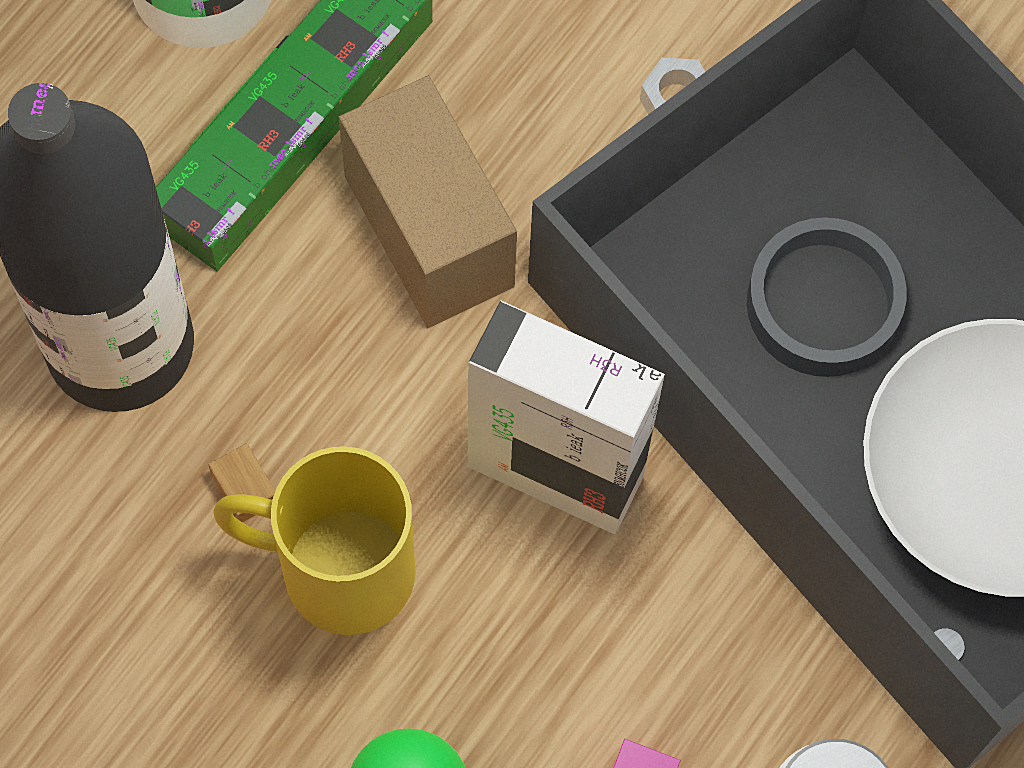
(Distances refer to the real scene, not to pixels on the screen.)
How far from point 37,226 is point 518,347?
0.828 ft

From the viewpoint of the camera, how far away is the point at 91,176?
1306 mm

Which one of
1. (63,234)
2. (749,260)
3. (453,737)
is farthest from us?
(749,260)

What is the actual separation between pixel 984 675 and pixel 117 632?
489mm

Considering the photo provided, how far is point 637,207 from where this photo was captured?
5.205ft

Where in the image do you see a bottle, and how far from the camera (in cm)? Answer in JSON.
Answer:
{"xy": [90, 251], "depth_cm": 133.0}

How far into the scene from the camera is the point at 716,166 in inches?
63.15

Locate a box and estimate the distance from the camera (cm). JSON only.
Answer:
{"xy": [428, 201], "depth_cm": 150.3}

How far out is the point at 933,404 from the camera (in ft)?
5.061

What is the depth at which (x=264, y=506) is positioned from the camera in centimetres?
142.8

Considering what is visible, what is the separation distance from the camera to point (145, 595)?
151.1 centimetres

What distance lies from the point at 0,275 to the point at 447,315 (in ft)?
0.873

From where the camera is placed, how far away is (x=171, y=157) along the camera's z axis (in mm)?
1603

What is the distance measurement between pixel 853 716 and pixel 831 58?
40.4 centimetres

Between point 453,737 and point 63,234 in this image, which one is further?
point 453,737

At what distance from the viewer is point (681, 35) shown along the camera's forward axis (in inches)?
64.43

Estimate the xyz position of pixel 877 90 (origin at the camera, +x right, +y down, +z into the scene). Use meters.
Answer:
(0.223, -0.179, 1.623)

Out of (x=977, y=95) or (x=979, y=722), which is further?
(x=977, y=95)

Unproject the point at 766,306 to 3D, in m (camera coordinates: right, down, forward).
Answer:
(0.148, -0.045, 1.548)
